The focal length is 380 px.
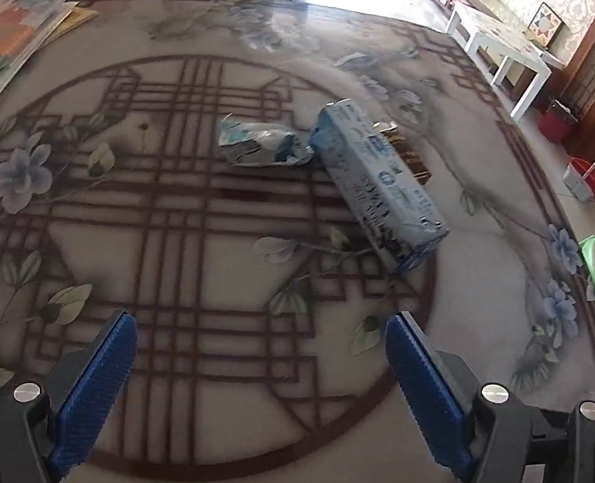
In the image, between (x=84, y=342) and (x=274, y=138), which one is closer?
(x=84, y=342)

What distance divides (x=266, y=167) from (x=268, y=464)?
0.24 meters

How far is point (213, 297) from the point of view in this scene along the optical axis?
25.1 centimetres

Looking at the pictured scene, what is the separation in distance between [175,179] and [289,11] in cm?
40.1

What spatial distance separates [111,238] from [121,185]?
0.05m

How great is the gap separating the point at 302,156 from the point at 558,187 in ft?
6.79

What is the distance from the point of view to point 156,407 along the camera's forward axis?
203 millimetres

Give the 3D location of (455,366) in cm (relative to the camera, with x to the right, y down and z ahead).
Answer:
(4.1, 3.2, 8.8)

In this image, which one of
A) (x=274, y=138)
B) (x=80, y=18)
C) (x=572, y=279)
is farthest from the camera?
(x=80, y=18)

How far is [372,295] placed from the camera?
0.911 feet

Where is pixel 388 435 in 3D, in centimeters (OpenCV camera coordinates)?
(6.2, 12.9, 22.2)

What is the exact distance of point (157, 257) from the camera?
0.841ft

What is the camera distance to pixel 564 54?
1.95 m

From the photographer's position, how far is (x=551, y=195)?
0.41m

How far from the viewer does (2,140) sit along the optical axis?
0.28 meters

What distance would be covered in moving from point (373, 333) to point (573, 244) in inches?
12.06

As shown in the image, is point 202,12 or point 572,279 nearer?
point 572,279

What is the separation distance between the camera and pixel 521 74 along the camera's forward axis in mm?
2045

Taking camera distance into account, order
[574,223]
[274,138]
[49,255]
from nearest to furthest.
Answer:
[49,255]
[274,138]
[574,223]

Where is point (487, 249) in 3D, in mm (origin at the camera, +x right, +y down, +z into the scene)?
(183, 10, 329)

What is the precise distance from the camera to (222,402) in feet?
0.70

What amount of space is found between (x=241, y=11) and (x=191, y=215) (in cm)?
39.1

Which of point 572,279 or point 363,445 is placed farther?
point 572,279
